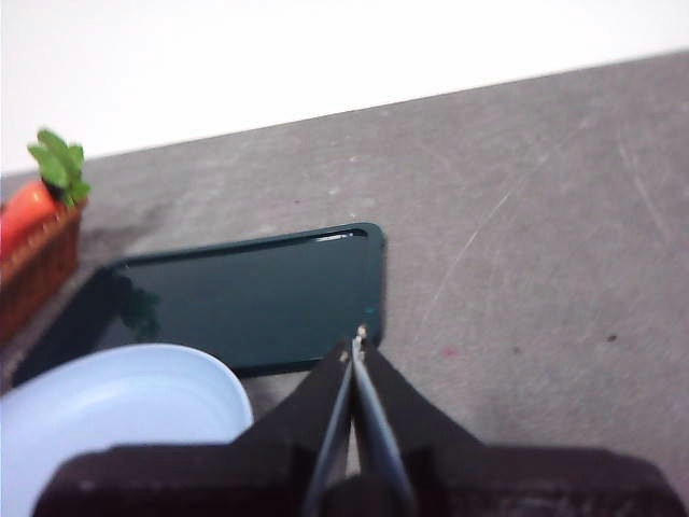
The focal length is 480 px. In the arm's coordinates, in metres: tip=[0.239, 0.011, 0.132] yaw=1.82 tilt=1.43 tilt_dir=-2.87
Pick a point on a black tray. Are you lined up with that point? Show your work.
Black tray: at (266, 304)
Spot straight below the gripper: below the image
Gap right in the image ≈ -0.086 m
Gap up in the image ≈ 0.206 m
Image right, in the arm's axes = (cos(yaw), sin(yaw)) = (cos(1.82), sin(1.82)) = (-0.247, 0.969)
Image up, in the arm's axes = (-sin(yaw), cos(yaw)) = (-0.969, -0.247)
Move = gap right · image right + gap up · image up = -0.086 · (-0.247, 0.969) + 0.206 · (-0.969, -0.247) = (-0.178, -0.134) m
Goal = tip + move = (0.239, 0.011) + (-0.178, -0.134) = (0.061, -0.123) m
Length of the move = √((-0.178)² + (-0.134)²) = 0.223 m
Lined up (within 0.02 m)? 0.223 ≥ 0.02, so no
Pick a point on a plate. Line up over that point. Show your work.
Plate: at (140, 393)
Spot straight below the gripper: below the image
Gap right in the image ≈ -0.159 m
Gap up in the image ≈ 0.134 m
Image right, in the arm's axes = (cos(yaw), sin(yaw)) = (cos(1.82), sin(1.82)) = (-0.247, 0.969)
Image up, in the arm's axes = (-sin(yaw), cos(yaw)) = (-0.969, -0.247)
Move = gap right · image right + gap up · image up = -0.159 · (-0.247, 0.969) + 0.134 · (-0.969, -0.247) = (-0.091, -0.187) m
Goal = tip + move = (0.239, 0.011) + (-0.091, -0.187) = (0.148, -0.176) m
Length of the move = √((-0.091)² + (-0.187)²) = 0.208 m
Already lined up (within 0.02 m)? 0.208 ≥ 0.02, so no
